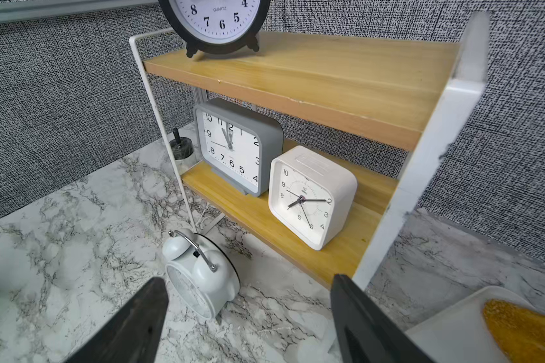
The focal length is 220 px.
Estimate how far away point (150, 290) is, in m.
0.085
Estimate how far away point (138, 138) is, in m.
0.823
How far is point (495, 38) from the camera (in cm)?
33.0
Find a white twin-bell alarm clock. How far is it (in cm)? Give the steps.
Position in the image: (201, 271)
Opposite edges: (167, 239), (227, 301)
Size in the image = √((227 − 167)² + (301 − 239)²) = 86 px
Actual size ≈ 12.1 cm
Distance from the camera = focal length × actual size / size in the image = 220 × 12.1 / 86 = 31.0 cm
